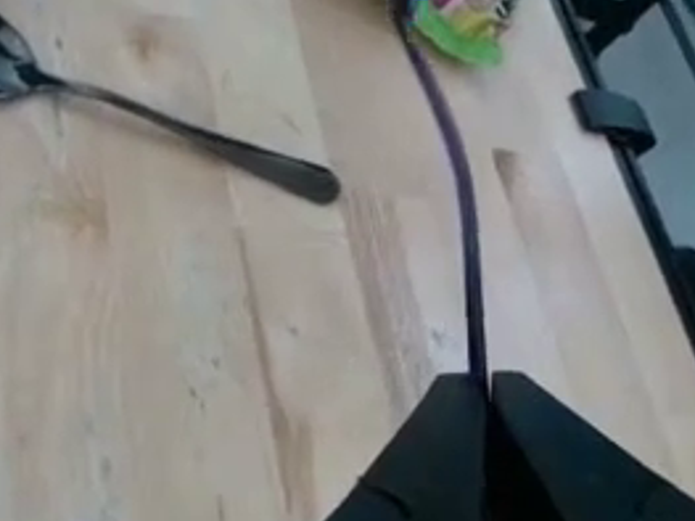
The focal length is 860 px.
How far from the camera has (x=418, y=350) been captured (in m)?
0.328

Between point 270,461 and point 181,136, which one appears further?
point 181,136

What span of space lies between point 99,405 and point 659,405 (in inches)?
9.70

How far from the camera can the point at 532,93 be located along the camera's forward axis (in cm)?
44.6

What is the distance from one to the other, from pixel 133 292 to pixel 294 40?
0.490 ft

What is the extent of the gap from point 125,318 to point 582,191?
9.73 inches

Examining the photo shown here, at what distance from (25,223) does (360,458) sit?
0.134m

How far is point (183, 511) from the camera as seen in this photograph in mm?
256

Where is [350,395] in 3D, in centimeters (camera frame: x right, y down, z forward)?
(0.1, 4.7, 30.3)

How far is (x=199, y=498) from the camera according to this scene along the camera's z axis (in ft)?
0.853

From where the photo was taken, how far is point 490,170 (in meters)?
0.399

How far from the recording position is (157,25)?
1.118 ft

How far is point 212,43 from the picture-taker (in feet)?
1.150

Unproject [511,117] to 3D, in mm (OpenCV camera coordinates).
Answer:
(83, -72, 427)

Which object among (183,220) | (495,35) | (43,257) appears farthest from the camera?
(495,35)

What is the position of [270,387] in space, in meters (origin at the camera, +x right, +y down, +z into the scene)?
(-0.025, 0.042, 0.289)

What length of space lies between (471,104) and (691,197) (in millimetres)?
1731

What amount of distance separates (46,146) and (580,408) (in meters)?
0.230

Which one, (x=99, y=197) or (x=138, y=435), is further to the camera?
(x=99, y=197)

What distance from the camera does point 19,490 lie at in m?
0.237

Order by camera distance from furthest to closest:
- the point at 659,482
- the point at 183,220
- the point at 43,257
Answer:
the point at 183,220 → the point at 43,257 → the point at 659,482

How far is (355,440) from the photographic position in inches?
11.60

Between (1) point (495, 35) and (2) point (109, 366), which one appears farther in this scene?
(1) point (495, 35)
